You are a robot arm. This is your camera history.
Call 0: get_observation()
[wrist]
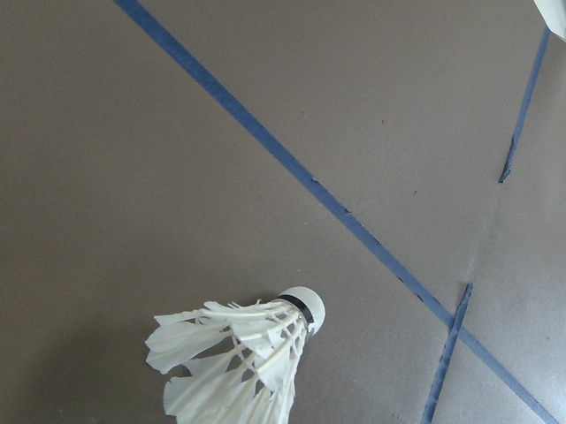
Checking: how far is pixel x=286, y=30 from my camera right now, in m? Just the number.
0.238
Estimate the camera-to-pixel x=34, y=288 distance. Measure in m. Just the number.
0.154
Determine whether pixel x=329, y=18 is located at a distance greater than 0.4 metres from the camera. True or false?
false
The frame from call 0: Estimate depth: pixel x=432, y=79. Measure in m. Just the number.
0.315
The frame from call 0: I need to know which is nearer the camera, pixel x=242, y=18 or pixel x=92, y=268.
pixel x=92, y=268
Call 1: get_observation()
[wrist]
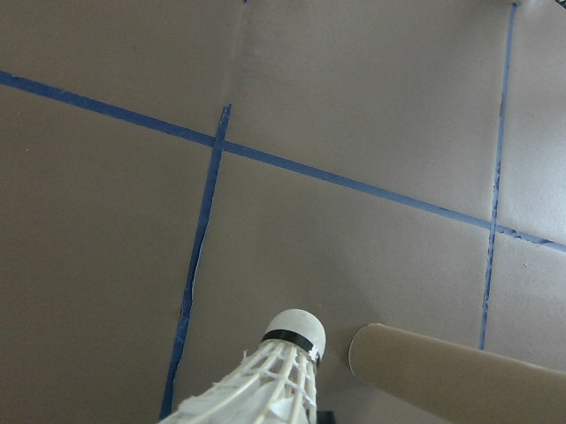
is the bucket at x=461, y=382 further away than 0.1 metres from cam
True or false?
true
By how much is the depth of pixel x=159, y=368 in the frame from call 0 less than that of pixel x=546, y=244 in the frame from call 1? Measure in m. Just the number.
0.453
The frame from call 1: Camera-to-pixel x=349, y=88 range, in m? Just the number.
0.477
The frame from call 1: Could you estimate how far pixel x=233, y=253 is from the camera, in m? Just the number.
0.402
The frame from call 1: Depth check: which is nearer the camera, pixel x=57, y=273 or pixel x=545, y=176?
pixel x=57, y=273
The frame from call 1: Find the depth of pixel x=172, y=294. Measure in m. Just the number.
0.374
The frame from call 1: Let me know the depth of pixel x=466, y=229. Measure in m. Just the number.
0.552
